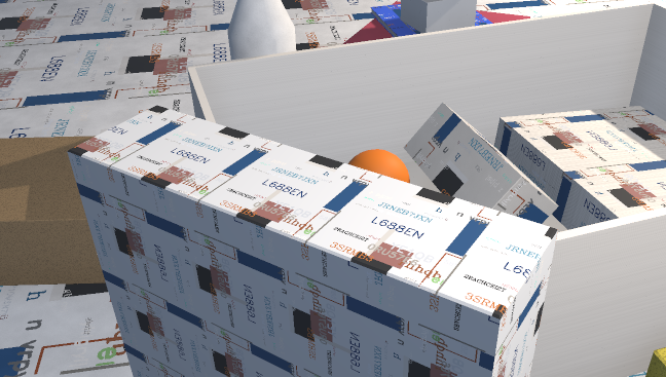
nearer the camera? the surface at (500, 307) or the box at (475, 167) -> surface at (500, 307)
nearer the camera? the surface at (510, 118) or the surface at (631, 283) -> surface at (631, 283)
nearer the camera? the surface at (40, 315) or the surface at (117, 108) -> surface at (40, 315)
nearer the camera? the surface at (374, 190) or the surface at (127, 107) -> surface at (374, 190)
